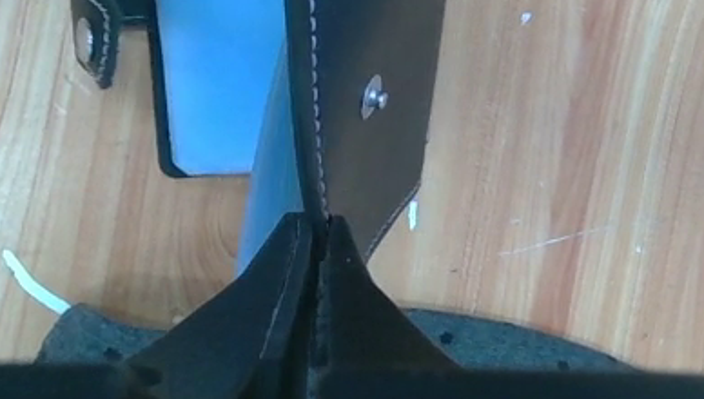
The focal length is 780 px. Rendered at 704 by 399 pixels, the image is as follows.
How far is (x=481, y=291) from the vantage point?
0.25 meters

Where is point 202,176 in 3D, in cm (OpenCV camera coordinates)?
(-3.9, -0.6, 20.4)

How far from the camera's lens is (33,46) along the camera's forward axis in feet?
0.66

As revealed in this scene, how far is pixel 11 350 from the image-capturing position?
0.709 feet

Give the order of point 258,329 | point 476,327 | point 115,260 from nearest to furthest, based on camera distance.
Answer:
point 258,329 → point 115,260 → point 476,327

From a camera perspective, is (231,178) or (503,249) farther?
(503,249)

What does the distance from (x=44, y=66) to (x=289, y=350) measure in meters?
0.15

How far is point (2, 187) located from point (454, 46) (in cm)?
13.4

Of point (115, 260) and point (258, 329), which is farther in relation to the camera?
point (115, 260)

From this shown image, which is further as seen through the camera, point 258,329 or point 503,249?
point 503,249

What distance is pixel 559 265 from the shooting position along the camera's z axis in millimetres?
260

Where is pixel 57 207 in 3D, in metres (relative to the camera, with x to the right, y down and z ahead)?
(-0.080, 0.002, 0.212)

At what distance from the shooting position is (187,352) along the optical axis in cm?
8.4

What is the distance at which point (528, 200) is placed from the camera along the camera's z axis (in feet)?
0.82

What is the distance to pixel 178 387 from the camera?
0.07 m

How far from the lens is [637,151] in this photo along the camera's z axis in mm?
260

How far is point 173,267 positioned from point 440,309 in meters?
0.08

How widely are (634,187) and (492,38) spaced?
0.07 m

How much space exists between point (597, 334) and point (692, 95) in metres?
0.09

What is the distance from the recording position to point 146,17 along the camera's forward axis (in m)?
0.18

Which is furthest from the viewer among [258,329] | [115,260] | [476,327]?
[476,327]

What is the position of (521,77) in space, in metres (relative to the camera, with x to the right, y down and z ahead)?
(0.053, -0.039, 0.243)

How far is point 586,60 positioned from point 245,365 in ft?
0.65
